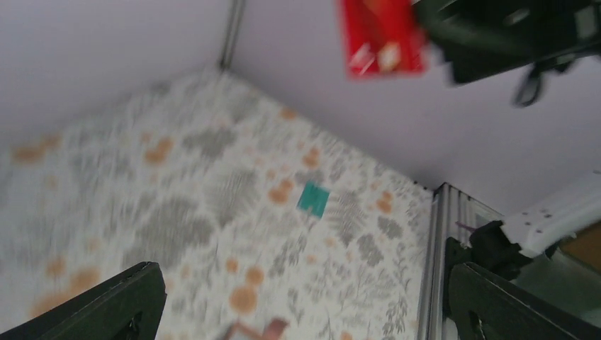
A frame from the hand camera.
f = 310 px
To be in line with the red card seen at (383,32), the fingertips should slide 1.5 inches to the right.
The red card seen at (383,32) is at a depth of 6.2 inches.
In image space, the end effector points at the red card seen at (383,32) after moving up.
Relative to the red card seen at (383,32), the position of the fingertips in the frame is lower.
